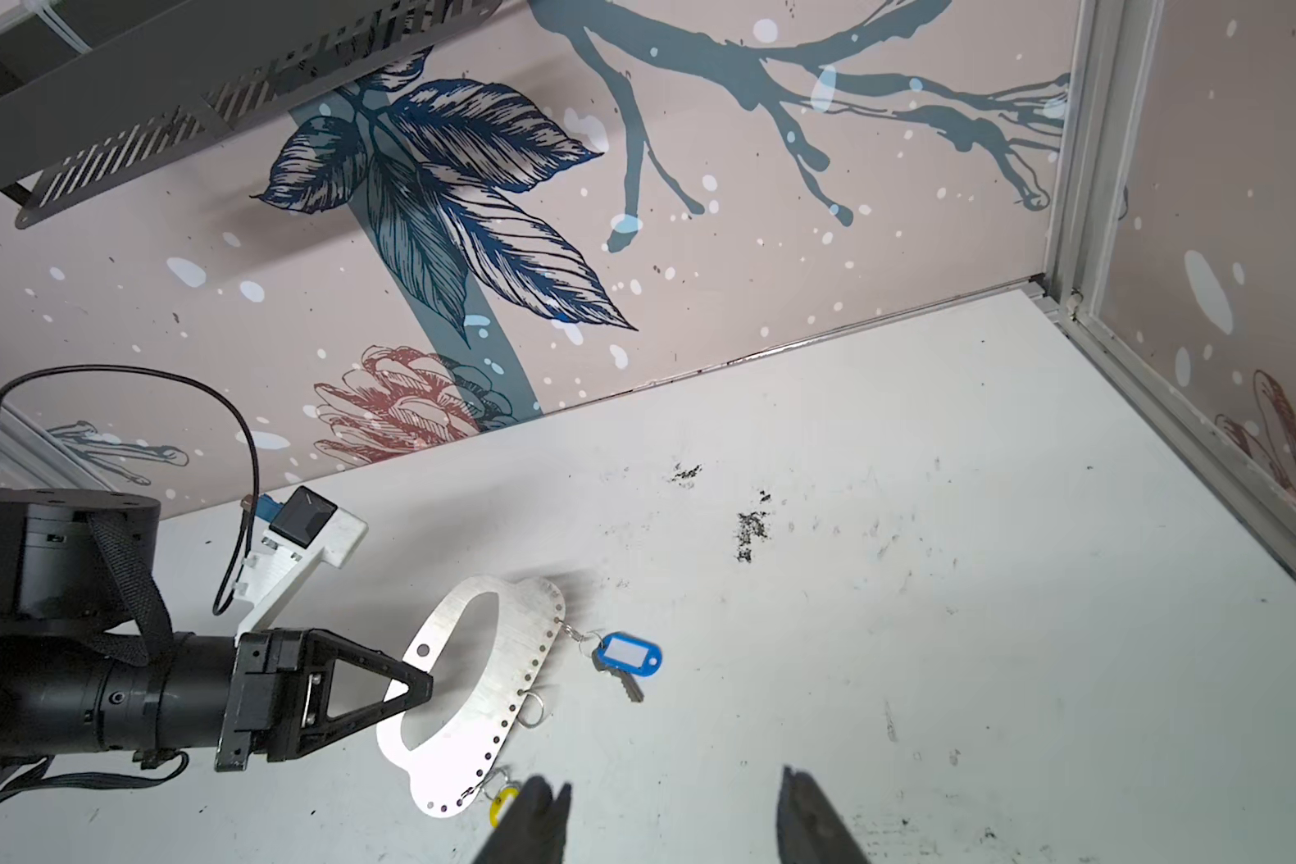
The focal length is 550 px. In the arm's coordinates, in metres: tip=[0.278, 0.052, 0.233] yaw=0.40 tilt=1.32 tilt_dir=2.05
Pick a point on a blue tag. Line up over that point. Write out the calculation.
Blue tag: pixel (629, 653)
Spot straight below the gripper: below the image
Error right in the image ≈ -0.093 m
Error up in the image ≈ 0.177 m
Image right, in the arm's axes = (cos(yaw), sin(yaw)) = (cos(0.40), sin(0.40)) = (0.921, 0.389)
Image up, in the arm's axes = (-sin(yaw), cos(yaw)) = (-0.389, 0.921)
Move = error right × image right + error up × image up = -0.093 × (0.921, 0.389) + 0.177 × (-0.389, 0.921) = (-0.155, 0.127) m
Goal = tip + move = (0.278, 0.052) + (-0.155, 0.127) = (0.123, 0.179) m
Distance to move = √((-0.155)² + 0.127²) = 0.200 m
Lined up before the move (within 0.02 m)? 0.200 ≥ 0.02, so no
